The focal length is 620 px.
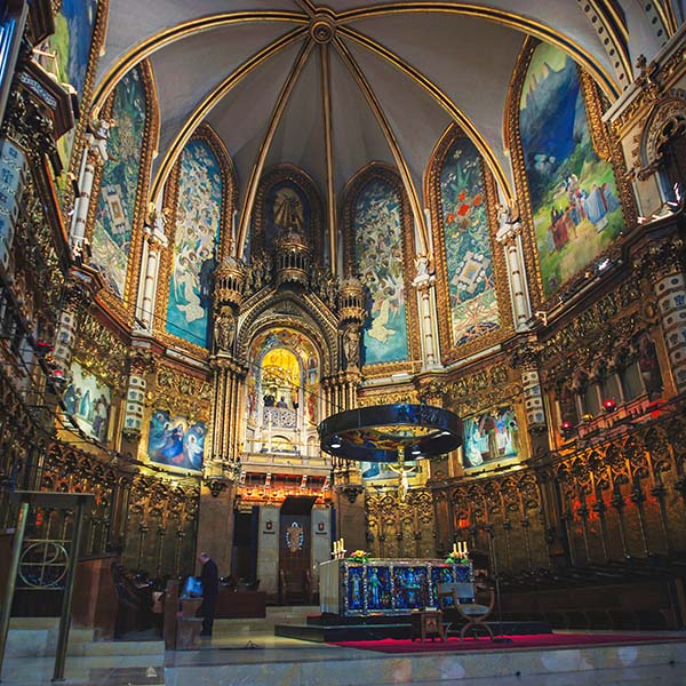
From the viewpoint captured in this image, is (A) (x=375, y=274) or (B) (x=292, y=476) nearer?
(B) (x=292, y=476)

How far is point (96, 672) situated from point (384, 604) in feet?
28.2

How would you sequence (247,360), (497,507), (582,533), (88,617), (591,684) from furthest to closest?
1. (247,360)
2. (497,507)
3. (582,533)
4. (88,617)
5. (591,684)

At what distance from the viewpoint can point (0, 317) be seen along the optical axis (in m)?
10.6

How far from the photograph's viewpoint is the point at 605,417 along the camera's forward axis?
659 inches

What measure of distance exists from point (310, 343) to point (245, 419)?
452 centimetres

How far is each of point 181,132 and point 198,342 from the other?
8042 millimetres

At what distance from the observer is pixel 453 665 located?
7445 millimetres

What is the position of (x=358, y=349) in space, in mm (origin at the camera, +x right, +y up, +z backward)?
(632, -258, -25234)

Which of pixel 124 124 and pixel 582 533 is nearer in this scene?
pixel 582 533

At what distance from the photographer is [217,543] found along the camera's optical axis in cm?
2034

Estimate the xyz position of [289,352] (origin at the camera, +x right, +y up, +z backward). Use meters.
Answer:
(-2.23, -0.41, -25.81)

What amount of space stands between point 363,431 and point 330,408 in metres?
8.73

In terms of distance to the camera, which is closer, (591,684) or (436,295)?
(591,684)

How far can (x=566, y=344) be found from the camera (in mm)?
18828

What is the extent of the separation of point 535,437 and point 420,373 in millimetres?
5695

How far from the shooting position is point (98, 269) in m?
18.7

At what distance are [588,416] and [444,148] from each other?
46.1 ft

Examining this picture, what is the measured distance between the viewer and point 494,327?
73.2 ft

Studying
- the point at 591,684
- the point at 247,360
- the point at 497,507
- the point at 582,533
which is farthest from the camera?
the point at 247,360

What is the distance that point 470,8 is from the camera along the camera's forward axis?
2103 centimetres

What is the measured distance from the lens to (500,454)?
2064 cm

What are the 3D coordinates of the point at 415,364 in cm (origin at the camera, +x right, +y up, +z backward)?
(289, -84, -2452)
